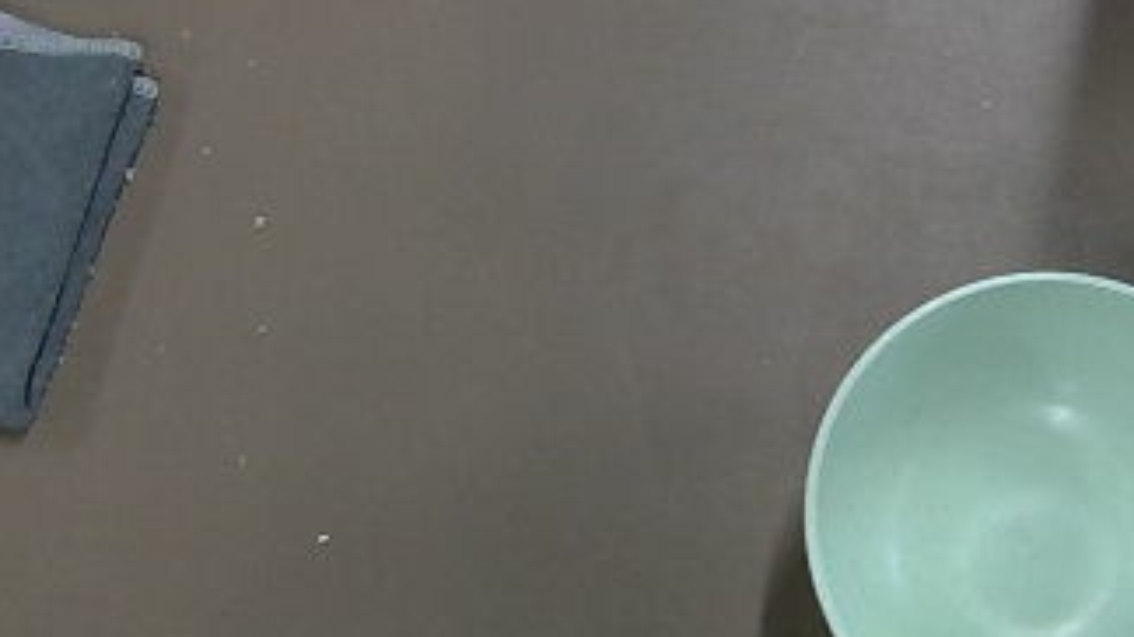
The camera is 47.6 cm above the work surface.
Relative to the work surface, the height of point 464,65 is 0.0 cm.
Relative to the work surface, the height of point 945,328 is 4.9 cm.
